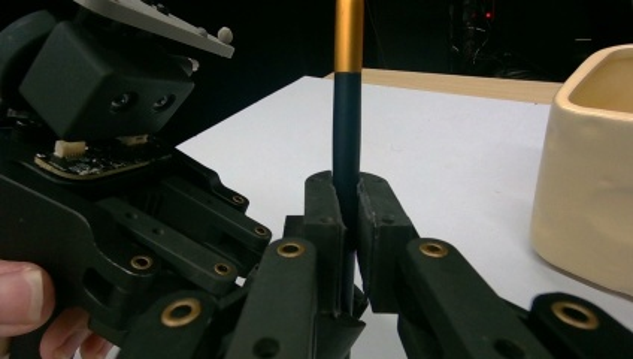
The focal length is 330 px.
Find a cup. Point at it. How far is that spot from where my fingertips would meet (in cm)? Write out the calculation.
Where the fingertips would meet: pixel (341, 198), depth ~ 11.2 cm
Cup: pixel (590, 150), depth ~ 14.4 cm
Ahead = object depth - fingertip depth = 14.4 - 11.2 = 3.2 cm
Right of the fingertips ~ 11.4 cm
Down from the fingertips ~ -1.9 cm
Distance = sqrt(ahead**2 + right**2 + down**2) = sqrt(3.2**2 + 11.4**2 + (-1.9)**2) = 12.0 cm
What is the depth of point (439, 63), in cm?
154.5
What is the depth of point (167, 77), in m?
0.13
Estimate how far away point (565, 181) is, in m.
0.16
